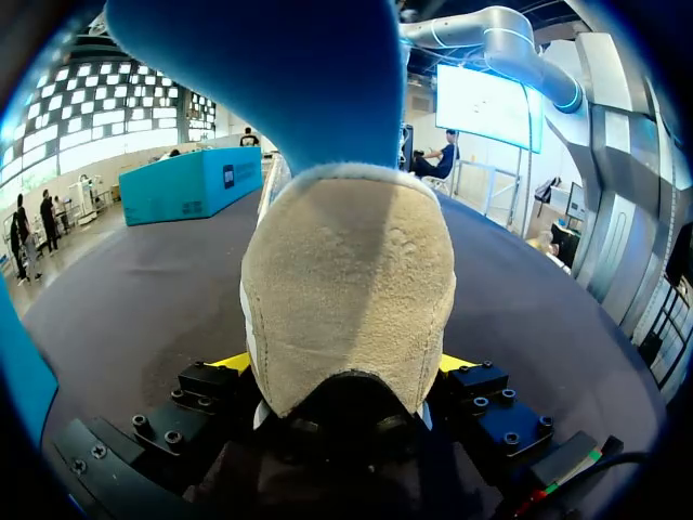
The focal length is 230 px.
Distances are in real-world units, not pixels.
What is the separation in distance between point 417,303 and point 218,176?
49.9 centimetres

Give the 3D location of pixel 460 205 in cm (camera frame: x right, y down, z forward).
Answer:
(33.6, -17.4, 58.9)

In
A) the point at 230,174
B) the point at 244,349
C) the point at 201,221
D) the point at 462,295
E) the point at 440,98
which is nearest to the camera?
the point at 244,349

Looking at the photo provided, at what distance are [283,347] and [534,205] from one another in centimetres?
335.7

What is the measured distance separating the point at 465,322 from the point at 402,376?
13.8 cm

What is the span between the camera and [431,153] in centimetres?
301.1

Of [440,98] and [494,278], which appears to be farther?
[440,98]

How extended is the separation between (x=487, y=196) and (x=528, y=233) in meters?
0.799

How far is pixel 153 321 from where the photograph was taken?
14.7 cm

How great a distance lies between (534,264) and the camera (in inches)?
10.89

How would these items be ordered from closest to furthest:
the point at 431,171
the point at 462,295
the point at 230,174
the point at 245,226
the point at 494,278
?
the point at 462,295 < the point at 494,278 < the point at 245,226 < the point at 230,174 < the point at 431,171

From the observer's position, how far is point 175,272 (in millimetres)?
219

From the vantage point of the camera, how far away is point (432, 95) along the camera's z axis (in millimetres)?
4234

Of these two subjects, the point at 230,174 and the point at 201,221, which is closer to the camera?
the point at 201,221

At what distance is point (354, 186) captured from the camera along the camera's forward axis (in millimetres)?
55

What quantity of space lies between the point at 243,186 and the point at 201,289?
44.8cm

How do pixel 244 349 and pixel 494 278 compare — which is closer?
pixel 244 349

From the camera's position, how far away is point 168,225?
0.368 metres

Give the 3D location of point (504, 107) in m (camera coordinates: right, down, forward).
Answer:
(1.314, -1.300, 1.199)

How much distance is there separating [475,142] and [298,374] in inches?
164.36

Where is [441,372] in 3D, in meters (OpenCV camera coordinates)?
(0.039, 0.043, 0.079)

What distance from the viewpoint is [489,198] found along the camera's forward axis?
8.729ft

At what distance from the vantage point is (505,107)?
119.2 cm
